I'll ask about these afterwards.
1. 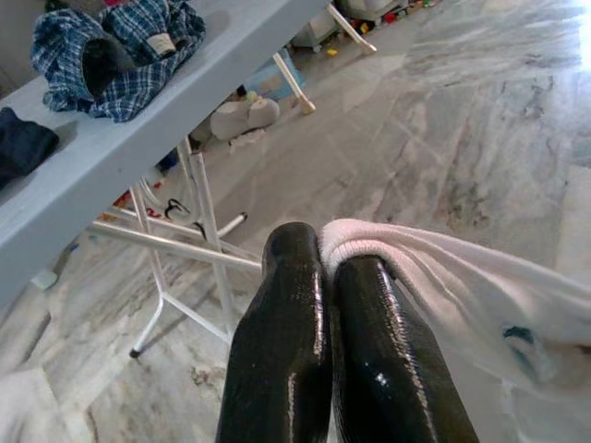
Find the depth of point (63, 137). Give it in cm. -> approx. 45.3 cm
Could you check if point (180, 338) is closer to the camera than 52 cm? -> no
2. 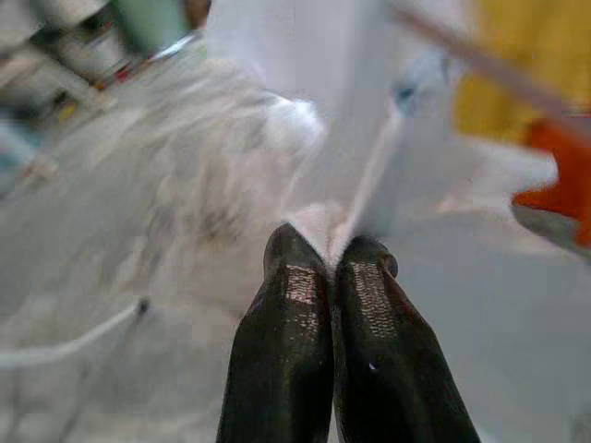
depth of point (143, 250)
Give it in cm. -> approx. 113.4 cm
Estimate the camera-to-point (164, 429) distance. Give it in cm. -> approx. 79.4 cm
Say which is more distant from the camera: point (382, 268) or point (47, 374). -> point (47, 374)
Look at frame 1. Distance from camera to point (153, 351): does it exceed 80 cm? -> yes
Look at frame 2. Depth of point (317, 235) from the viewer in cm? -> approx. 8.9 cm
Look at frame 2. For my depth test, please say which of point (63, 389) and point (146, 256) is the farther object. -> point (146, 256)
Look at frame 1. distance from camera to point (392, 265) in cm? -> approx. 8.4 cm
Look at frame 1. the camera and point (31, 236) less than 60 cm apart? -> yes
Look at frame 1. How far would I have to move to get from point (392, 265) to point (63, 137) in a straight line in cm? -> approx. 49.2 cm
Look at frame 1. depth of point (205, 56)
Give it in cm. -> approx. 45.9 cm
